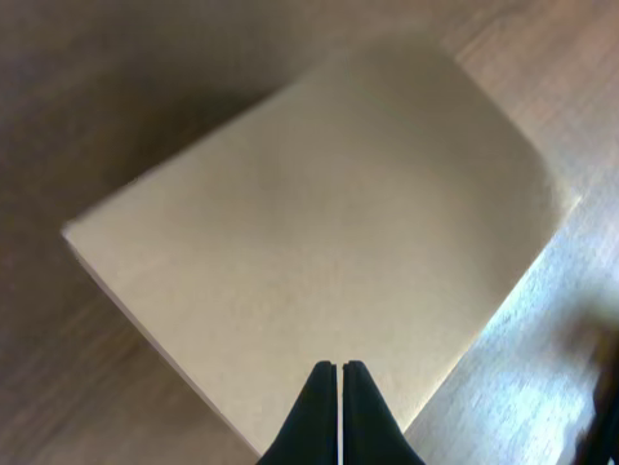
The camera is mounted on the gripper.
Prompt: For this photo, is the point at (147, 97) or the point at (232, 362) closer to the camera?
(a) the point at (232, 362) (b) the point at (147, 97)
Response: (a) the point at (232, 362)

Prompt: What's the depth to the point at (402, 124)?
(a) 0.375 m (b) 1.296 m (c) 0.201 m (d) 0.697 m
Response: (c) 0.201 m

Prompt: Between the point at (76, 58) and the point at (141, 200), which is at greater depth?
(a) the point at (141, 200) (b) the point at (76, 58)
Response: (b) the point at (76, 58)

Prompt: What's the distance from my viewpoint to the point at (187, 96)?
(a) 0.578 m (b) 0.277 m (c) 0.132 m
Response: (b) 0.277 m

Prompt: Range to the point at (555, 131)?
(a) 0.857 m (b) 1.264 m (c) 0.394 m (d) 0.581 m
Response: (c) 0.394 m

Prompt: How far are the point at (555, 131) and the point at (76, 58) from each other?
(a) 0.284 m (b) 0.404 m (c) 0.199 m
Response: (b) 0.404 m

